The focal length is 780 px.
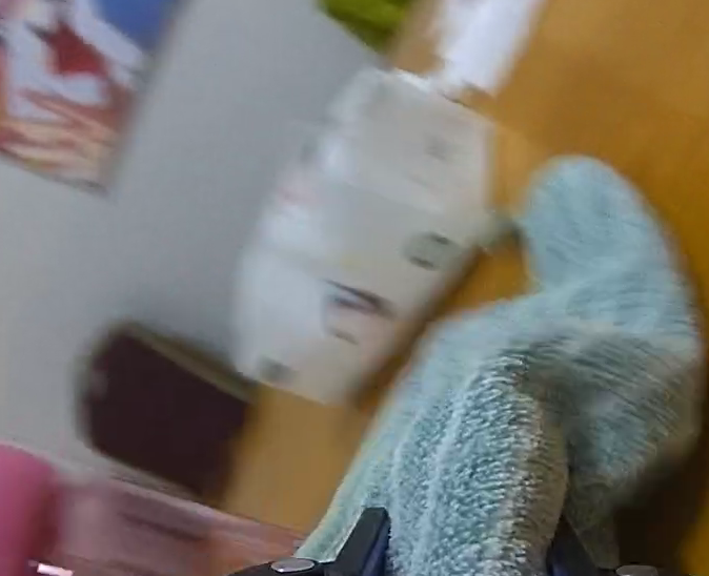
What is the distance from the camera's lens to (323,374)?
1.261 feet

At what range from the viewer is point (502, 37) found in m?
0.411

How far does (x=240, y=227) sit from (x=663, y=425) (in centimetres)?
163.1

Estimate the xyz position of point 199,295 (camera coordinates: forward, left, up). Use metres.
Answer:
(1.792, 0.358, -0.014)

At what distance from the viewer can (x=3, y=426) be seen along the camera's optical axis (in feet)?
6.262

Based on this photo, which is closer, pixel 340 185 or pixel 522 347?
pixel 522 347

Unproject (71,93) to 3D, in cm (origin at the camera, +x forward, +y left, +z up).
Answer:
(158.5, 61.5, 42.4)

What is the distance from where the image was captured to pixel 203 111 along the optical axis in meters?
1.620

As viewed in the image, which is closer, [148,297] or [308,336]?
[308,336]

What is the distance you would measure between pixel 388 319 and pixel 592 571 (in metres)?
0.250

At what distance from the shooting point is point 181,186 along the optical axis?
1685mm

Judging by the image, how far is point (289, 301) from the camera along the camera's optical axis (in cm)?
37.4

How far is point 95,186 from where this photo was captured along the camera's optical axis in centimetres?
167.4

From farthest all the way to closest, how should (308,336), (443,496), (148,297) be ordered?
(148,297), (308,336), (443,496)

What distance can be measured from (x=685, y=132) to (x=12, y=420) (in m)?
2.000

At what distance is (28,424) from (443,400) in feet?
6.572

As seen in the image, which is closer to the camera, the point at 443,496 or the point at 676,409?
the point at 443,496

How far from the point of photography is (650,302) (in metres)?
0.165

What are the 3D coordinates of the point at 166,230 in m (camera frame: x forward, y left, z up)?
(1.723, 0.420, 0.132)

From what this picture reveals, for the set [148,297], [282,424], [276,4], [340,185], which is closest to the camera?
[340,185]

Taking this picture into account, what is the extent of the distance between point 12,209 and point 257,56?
0.657m

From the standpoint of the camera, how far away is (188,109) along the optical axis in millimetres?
1616

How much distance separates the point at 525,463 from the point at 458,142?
25.4 cm
